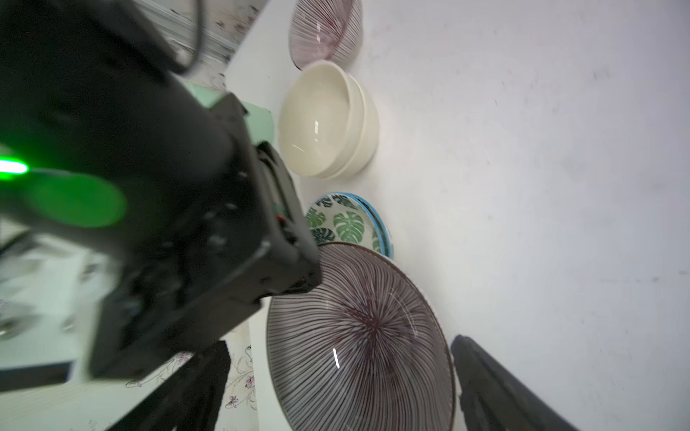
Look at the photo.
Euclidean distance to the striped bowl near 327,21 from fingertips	37.3 cm.
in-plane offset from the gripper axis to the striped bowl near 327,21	1.8 cm to the left, 15.6 cm up.
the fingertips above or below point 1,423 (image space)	Above.
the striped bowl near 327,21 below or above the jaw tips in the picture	Above.
